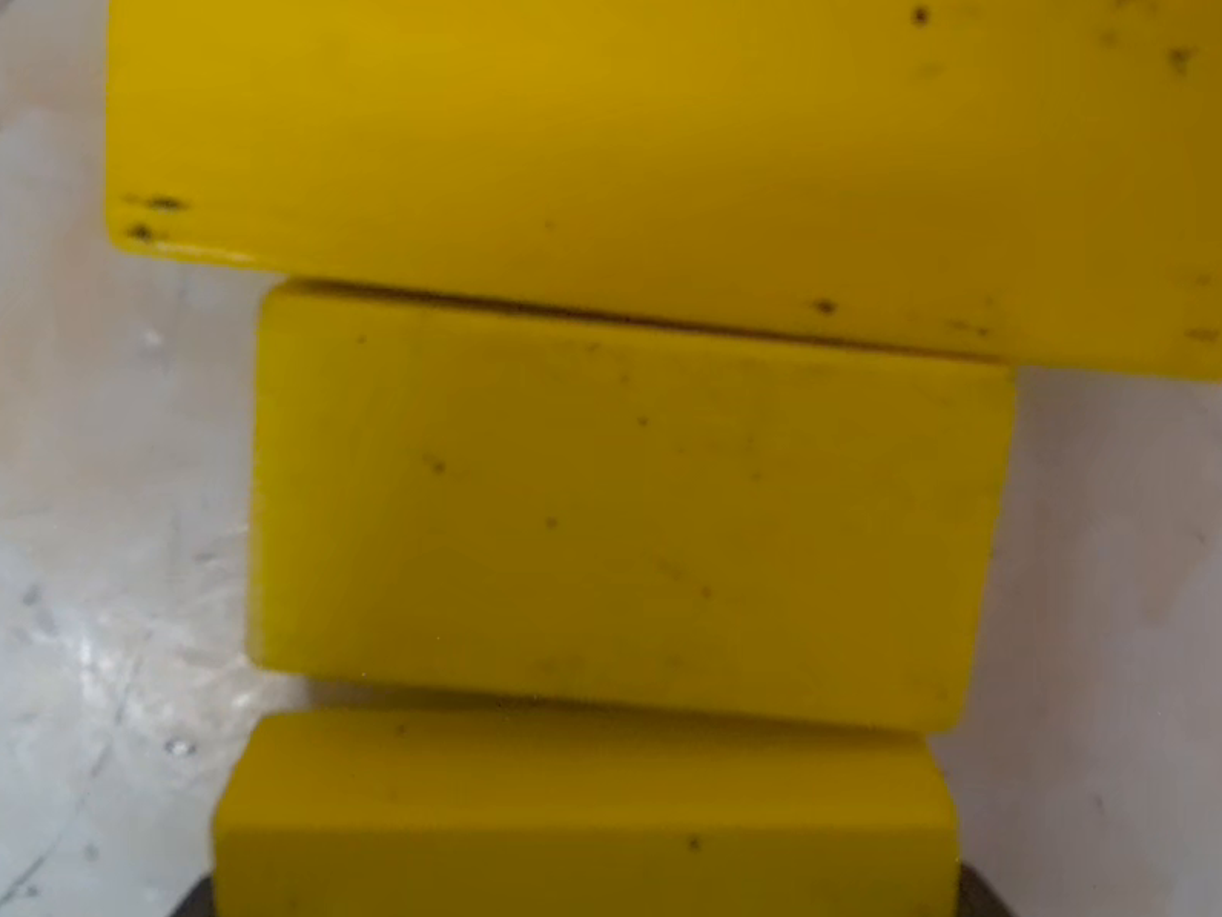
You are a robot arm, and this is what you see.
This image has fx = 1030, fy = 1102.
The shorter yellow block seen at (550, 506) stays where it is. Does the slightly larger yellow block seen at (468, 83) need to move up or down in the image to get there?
down
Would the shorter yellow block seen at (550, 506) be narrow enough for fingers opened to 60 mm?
yep
